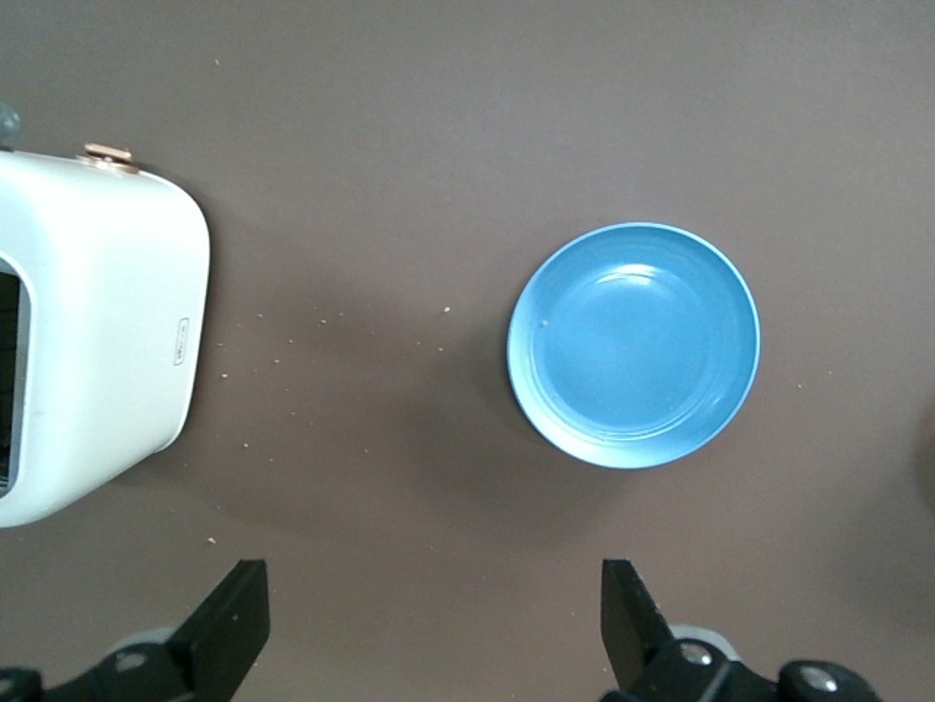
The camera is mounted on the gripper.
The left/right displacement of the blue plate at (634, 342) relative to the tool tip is 5.6 in to the right.
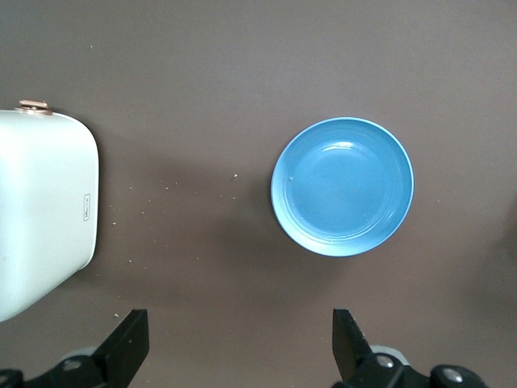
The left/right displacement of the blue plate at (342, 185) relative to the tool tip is 5.0 in to the right.
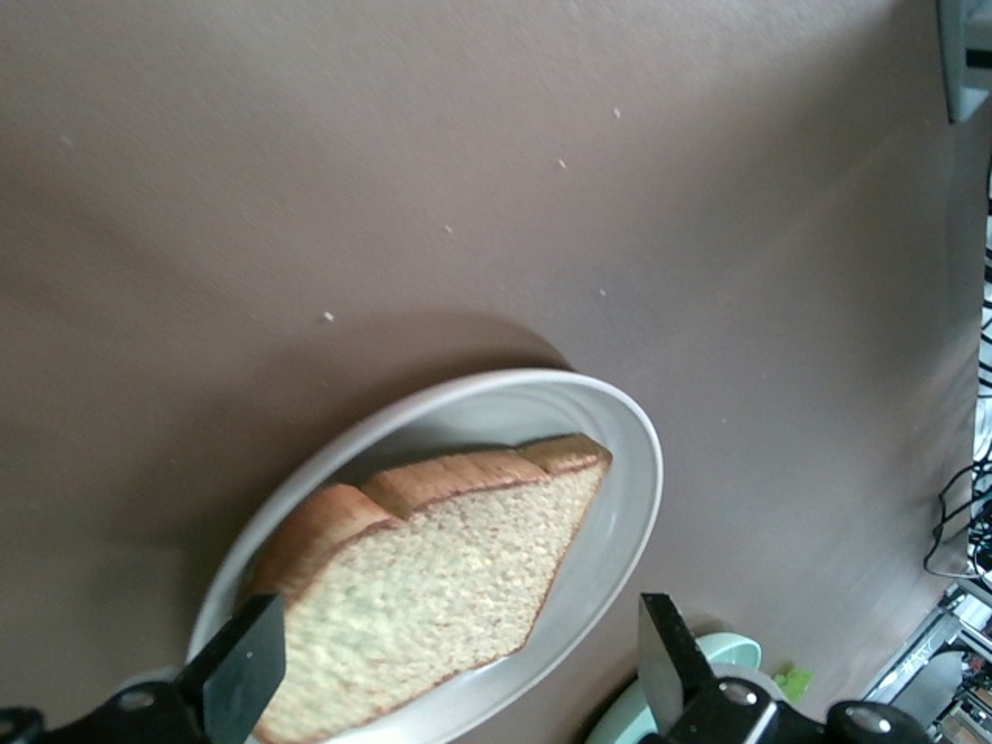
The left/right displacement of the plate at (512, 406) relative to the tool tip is 0.6 in to the right.
